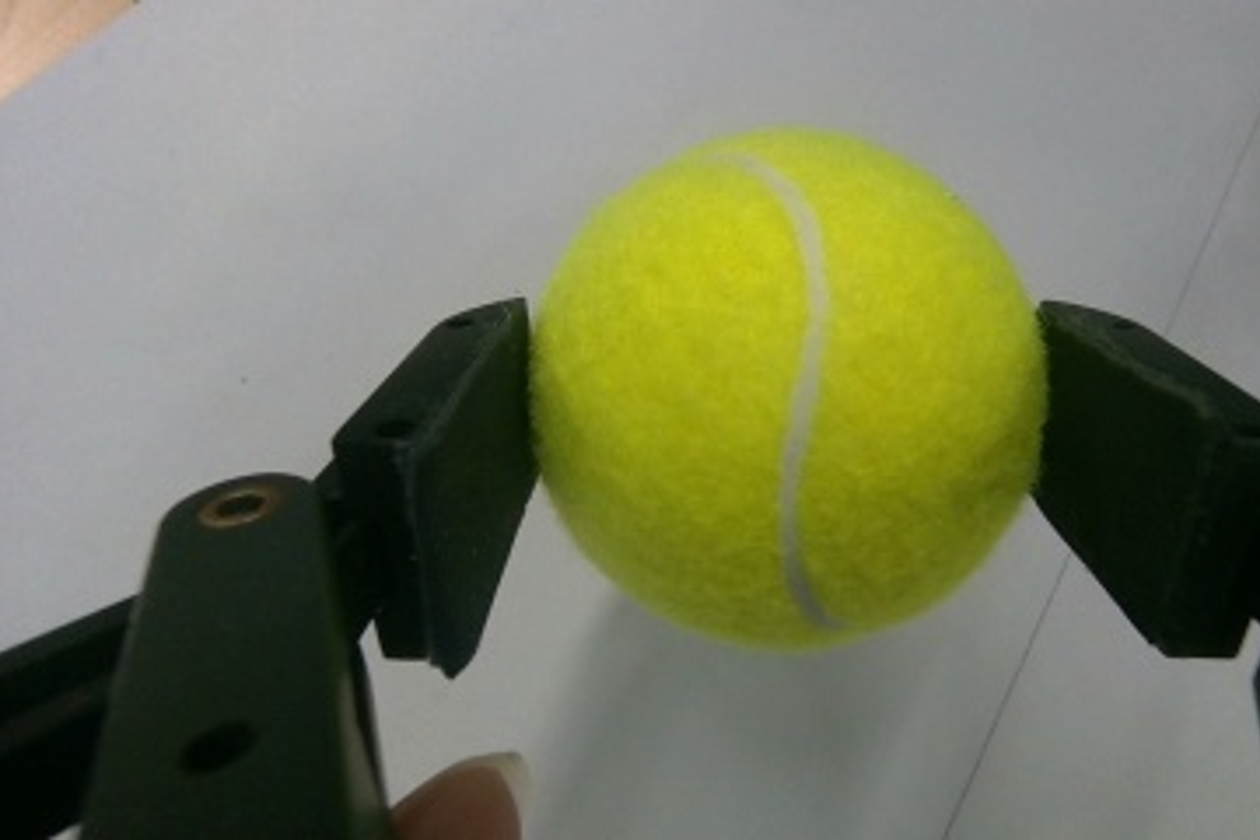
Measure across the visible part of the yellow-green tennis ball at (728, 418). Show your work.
Physical size ≈ 6.3 cm
Opposite edges: (556, 505), (1013, 277)
Size in the image = √((1013 − 556)² + (505 − 277)²) = 511 px
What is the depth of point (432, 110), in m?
0.213
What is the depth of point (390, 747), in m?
0.153
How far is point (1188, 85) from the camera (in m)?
0.242
